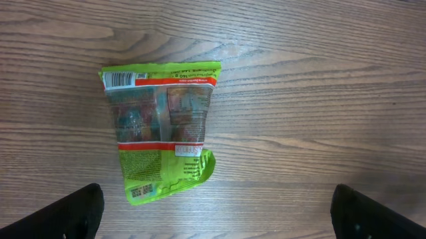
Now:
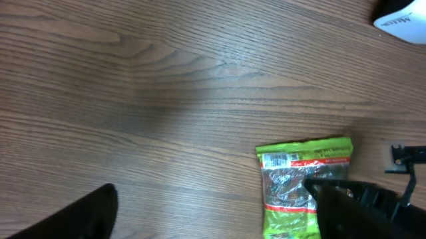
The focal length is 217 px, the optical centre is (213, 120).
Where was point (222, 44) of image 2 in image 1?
[217, 25]
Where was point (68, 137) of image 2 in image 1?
[72, 141]
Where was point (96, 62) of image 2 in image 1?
[92, 60]
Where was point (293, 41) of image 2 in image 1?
[287, 13]
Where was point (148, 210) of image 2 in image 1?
[164, 209]
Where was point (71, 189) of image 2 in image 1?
hidden
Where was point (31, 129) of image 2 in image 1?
[34, 138]
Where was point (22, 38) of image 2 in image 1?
[15, 44]
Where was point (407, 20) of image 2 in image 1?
out of view
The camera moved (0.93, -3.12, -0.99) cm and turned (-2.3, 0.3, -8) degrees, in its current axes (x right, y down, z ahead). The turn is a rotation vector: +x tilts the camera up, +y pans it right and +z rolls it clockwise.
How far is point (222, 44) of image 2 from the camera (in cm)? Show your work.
In image 1: (217, 25)
Lens distortion: small
Without the rotation = (217, 25) rotated by (2.3, -0.3, 8) degrees = (230, 16)
Disparity in y = 16 - 44 = -28 px
Pixels from centre = 16 - 120 = -104 px
Depth = (focal length * move down - pixels from centre * move ahead) / disparity = (217 * (-3.12) - (-104) * (-0.99)) / (-28) = (-677.04 - 102.96) / (-28) = -780 / (-28) = 27.9 cm
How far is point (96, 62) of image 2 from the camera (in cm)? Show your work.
In image 1: (92, 60)
Lens distortion: small
Without the rotation = (92, 60) rotated by (2.3, -0.3, 8) degrees = (99, 34)
Disparity in y = 34 - 62 = -28 px
Pixels from centre = 34 - 120 = -86 px
Depth = (focal length * move down - pixels from centre * move ahead) / disparity = (217 * (-3.12) - (-86) * (-0.99)) / (-28) = (-677.04 - 85.14) / (-28) = -762.18 / (-28) = 27.2 cm
